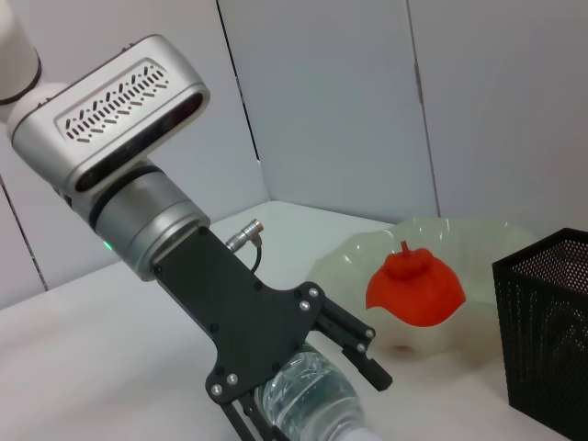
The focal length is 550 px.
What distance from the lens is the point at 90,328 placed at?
2.229 feet

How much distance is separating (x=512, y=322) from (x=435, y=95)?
0.35 metres

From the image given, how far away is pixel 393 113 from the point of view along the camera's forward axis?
0.71 metres

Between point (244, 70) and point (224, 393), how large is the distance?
729 millimetres

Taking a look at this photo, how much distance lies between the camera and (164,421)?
0.47m

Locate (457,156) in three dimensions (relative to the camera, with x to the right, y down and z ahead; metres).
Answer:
(0.184, -0.077, 0.655)

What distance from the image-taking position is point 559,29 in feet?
1.67

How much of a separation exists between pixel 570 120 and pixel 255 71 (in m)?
0.53

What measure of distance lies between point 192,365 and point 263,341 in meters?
0.26

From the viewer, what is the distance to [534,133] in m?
0.57

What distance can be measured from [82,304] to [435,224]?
1.570 ft

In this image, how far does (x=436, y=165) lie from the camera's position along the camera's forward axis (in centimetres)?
68.5

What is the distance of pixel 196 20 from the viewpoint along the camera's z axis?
911 millimetres

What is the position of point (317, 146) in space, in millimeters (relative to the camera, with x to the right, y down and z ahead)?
(26, -117, 860)

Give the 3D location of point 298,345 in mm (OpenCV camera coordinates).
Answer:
(-1, 68, 307)

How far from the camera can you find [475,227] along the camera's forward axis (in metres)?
0.58

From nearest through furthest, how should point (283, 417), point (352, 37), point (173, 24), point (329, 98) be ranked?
point (283, 417)
point (352, 37)
point (329, 98)
point (173, 24)

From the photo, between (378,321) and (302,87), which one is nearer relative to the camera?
(378,321)

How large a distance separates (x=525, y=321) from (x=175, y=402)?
303mm

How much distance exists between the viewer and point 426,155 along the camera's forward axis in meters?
0.69

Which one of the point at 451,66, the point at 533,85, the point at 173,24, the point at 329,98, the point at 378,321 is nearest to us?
the point at 378,321

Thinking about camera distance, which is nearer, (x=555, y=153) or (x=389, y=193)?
(x=555, y=153)

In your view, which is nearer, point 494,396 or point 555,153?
point 494,396
